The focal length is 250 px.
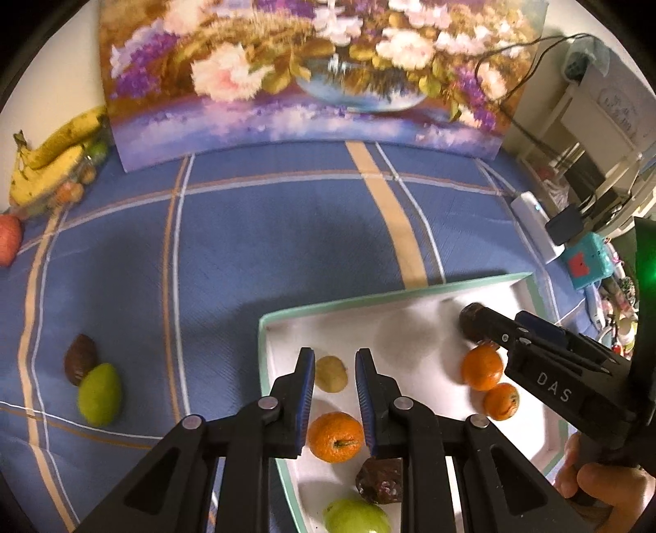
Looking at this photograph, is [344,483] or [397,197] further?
[397,197]

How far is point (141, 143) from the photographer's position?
19.2 centimetres

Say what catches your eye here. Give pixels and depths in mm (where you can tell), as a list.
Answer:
- flower painting [312,78]: 202 mm
- small kiwi [331,372]: 160 mm
- brown avocado [80,358]
- red apple [8,244]
- green fruit [356,515]

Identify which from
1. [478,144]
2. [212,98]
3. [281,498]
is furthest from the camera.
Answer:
[478,144]

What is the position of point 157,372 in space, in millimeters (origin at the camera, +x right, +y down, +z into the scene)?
(-130, 63, 148)

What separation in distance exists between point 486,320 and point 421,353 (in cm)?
6.0

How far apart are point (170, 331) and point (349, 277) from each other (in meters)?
0.149

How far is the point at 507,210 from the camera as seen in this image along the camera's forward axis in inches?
11.89

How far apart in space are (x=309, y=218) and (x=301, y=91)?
0.154 metres

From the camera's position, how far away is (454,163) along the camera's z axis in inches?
12.39

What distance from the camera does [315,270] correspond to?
0.199 m

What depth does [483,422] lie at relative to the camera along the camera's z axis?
0.063m

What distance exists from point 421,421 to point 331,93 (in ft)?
1.005

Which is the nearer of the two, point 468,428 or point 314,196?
point 468,428

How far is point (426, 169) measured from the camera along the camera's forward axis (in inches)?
11.31

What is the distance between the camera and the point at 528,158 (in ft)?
1.327

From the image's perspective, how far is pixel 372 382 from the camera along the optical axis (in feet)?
0.308

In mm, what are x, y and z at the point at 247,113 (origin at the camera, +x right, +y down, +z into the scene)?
(-94, -193, 217)
